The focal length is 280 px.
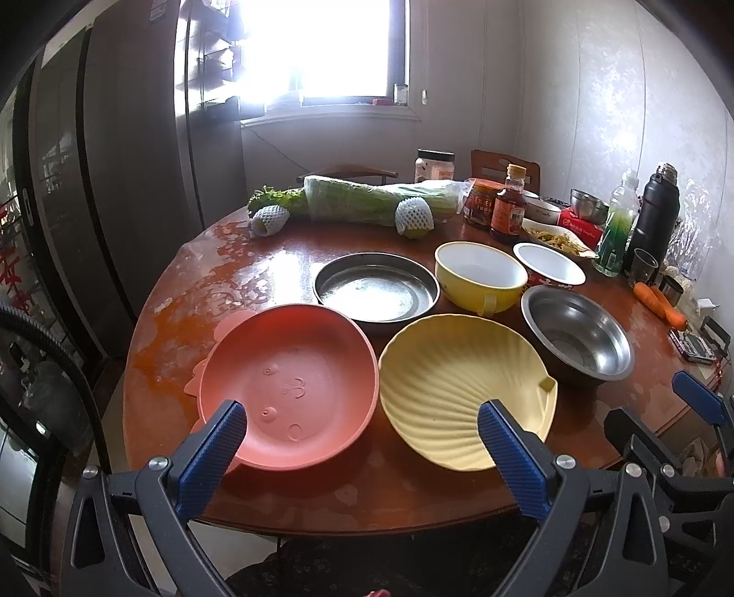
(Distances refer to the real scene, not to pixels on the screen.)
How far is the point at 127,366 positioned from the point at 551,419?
39.0 centimetres

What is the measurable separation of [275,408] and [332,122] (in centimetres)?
142.3

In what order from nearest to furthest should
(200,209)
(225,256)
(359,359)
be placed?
(359,359)
(225,256)
(200,209)

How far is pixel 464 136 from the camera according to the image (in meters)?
1.226

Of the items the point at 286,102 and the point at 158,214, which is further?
the point at 286,102

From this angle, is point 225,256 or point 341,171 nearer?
point 225,256

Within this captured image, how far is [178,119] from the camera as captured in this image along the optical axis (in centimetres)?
54.8

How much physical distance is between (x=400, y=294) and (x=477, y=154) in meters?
1.223

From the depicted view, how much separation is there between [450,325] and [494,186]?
0.404 m

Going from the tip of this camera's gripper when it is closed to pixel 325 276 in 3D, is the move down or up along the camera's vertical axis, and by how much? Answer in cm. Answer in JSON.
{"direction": "up", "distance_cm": 8.7}

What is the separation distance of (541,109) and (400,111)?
2.518ft

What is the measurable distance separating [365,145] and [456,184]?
102.6 cm

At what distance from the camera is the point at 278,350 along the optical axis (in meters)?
0.240

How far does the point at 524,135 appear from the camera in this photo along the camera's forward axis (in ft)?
3.751

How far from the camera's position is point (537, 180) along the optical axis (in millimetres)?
1146

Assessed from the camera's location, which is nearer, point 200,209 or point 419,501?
point 419,501

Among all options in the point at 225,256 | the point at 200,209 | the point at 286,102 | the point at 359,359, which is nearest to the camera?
the point at 359,359

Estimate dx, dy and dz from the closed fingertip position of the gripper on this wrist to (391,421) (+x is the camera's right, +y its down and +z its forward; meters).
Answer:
(0.017, 0.027, 0.036)

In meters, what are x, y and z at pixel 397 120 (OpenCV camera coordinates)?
(0.169, -1.021, 1.167)

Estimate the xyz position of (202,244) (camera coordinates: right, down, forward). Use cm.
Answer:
(-30.1, -14.2, 44.7)

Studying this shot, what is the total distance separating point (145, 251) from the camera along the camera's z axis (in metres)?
0.793

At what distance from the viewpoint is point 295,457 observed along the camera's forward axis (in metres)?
0.157

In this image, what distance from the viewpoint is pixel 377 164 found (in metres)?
1.310

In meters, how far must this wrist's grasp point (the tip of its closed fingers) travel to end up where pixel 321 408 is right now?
0.080

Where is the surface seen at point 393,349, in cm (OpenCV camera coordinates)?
(2.3, 2.3, 22.0)

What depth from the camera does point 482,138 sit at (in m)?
1.230

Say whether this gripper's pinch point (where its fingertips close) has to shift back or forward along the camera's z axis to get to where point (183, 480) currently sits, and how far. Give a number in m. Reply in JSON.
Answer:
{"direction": "back", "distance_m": 0.072}
